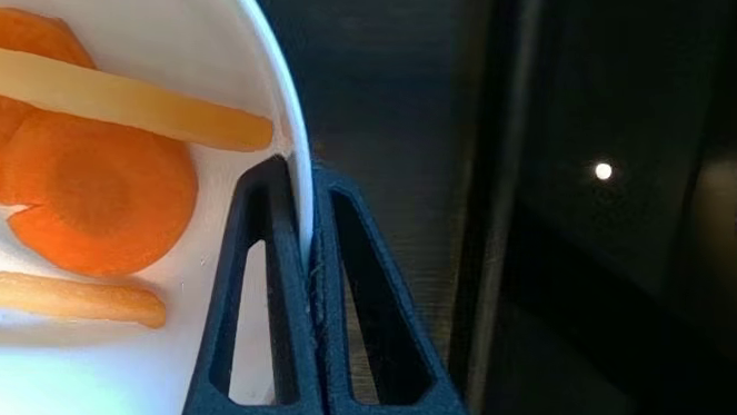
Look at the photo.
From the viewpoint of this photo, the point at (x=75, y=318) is 149 millimeters away.
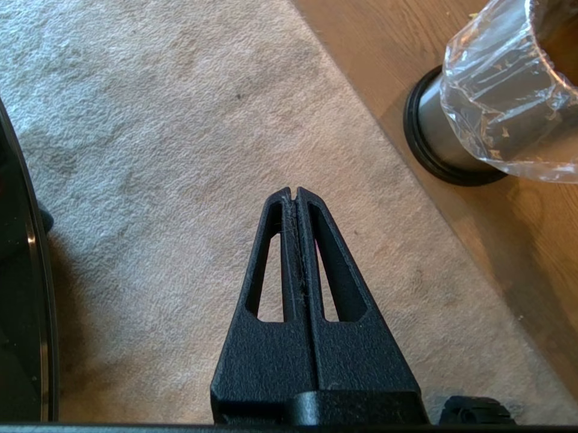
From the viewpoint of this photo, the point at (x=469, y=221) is 724 millimeters away.
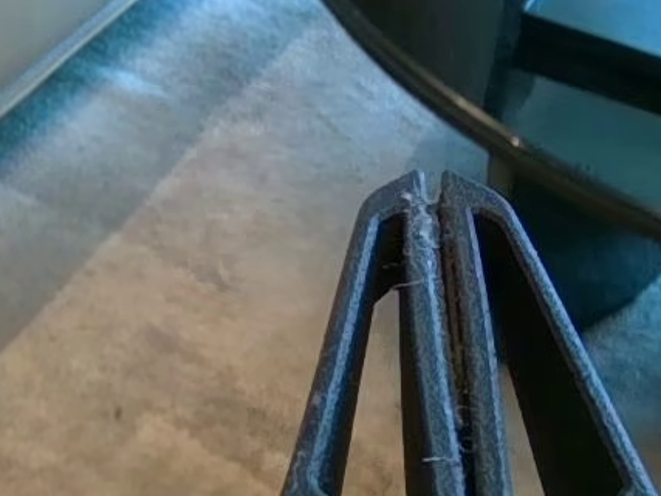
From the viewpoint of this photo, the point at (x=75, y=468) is 915 millimeters away.
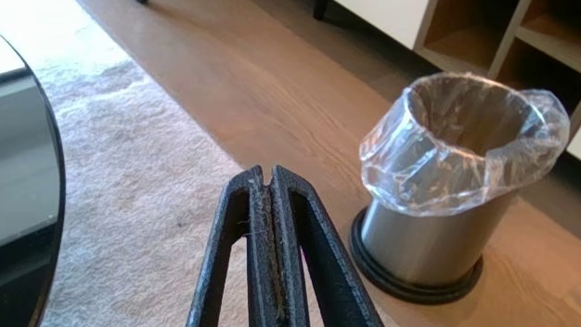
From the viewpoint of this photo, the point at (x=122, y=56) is 1432 millimeters away.
